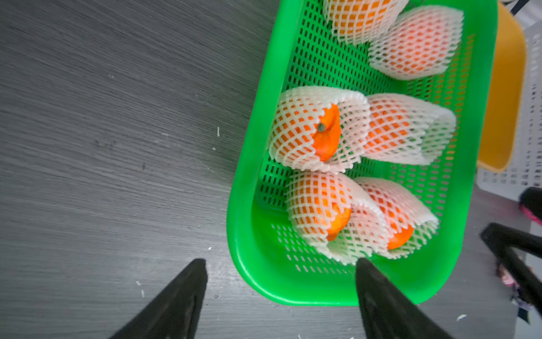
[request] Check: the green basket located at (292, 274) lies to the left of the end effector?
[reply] no
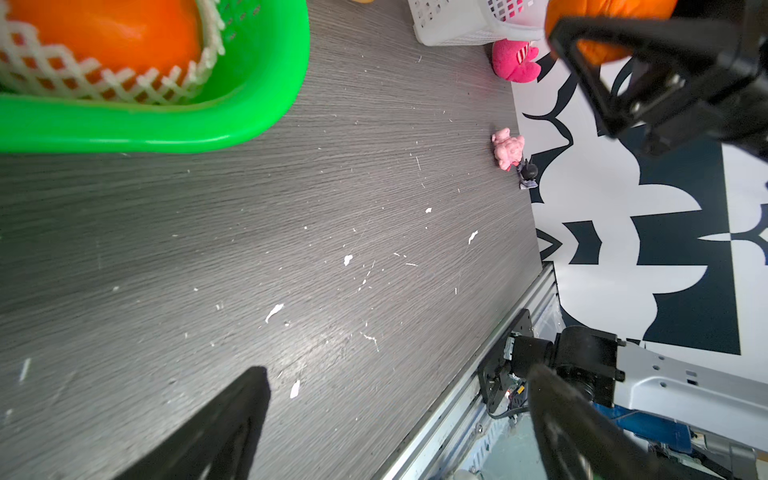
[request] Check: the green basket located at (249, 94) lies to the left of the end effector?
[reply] yes
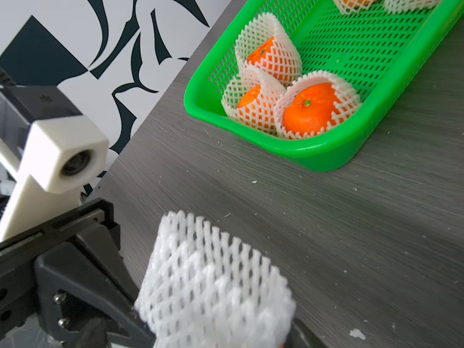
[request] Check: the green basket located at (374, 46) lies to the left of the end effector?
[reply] no
